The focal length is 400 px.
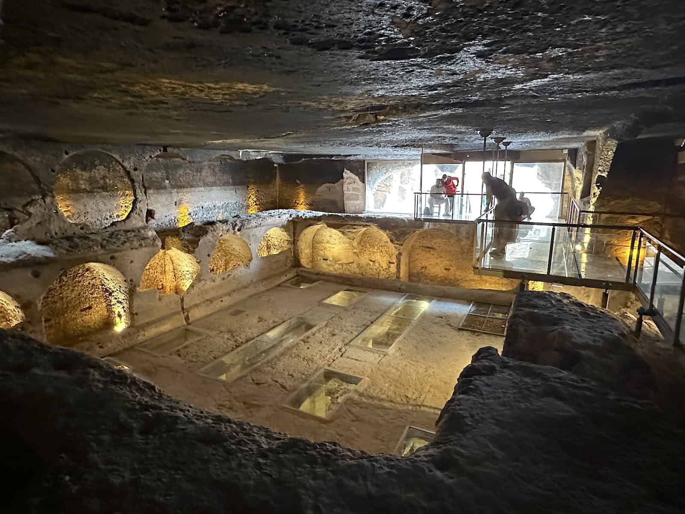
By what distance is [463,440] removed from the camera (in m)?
1.87

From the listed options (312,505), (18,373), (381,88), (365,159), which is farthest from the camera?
(365,159)

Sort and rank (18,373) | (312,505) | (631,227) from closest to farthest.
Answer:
(312,505) → (18,373) → (631,227)

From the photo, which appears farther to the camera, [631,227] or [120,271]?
[120,271]

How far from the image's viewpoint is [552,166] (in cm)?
2172

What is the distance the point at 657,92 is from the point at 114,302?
10.4 meters

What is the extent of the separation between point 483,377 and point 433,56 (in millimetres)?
1936

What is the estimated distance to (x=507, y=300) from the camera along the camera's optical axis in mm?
11305

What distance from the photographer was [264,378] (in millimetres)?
7492

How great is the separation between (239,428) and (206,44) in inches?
75.3

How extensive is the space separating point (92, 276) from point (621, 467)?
1151cm

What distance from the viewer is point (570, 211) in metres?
10.0

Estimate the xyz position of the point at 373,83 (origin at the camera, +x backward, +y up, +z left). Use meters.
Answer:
(-3.12, 1.34, -0.24)

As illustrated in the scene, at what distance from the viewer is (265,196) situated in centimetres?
1552

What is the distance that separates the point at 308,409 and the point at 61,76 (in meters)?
6.01

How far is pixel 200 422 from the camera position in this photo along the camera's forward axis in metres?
1.94

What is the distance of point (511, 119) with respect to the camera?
17.9ft

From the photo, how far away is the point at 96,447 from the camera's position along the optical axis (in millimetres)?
1716

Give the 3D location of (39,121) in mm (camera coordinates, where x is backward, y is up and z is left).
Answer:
(-4969, 1669, 3720)

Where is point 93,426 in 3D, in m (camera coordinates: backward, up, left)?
(-1.84, -0.77, 1.14)

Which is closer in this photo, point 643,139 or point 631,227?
point 631,227

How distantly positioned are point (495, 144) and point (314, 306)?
6330mm

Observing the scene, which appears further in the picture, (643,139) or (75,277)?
(75,277)
